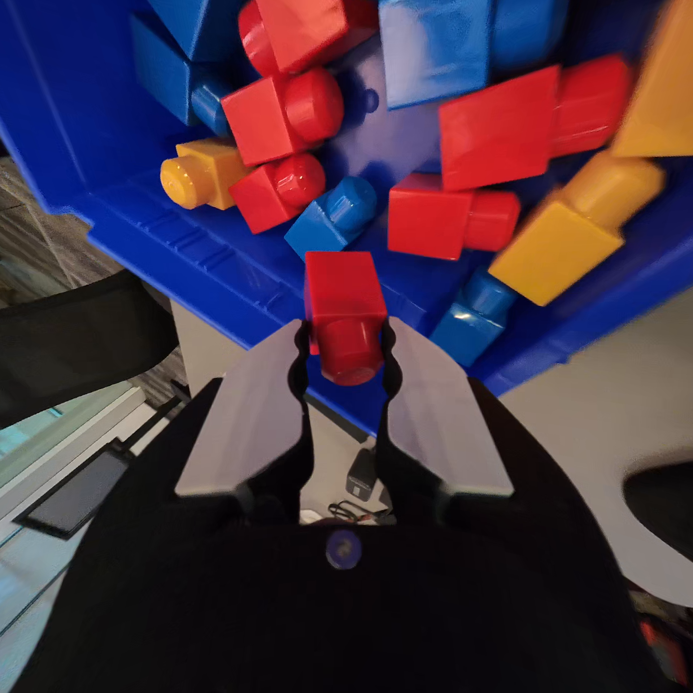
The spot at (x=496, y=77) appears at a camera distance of 111 mm.
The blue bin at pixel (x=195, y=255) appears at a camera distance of 185 mm.
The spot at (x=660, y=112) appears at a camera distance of 89 mm.
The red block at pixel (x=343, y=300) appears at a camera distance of 123 mm.
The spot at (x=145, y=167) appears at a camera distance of 205 mm.
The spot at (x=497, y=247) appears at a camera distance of 142 mm.
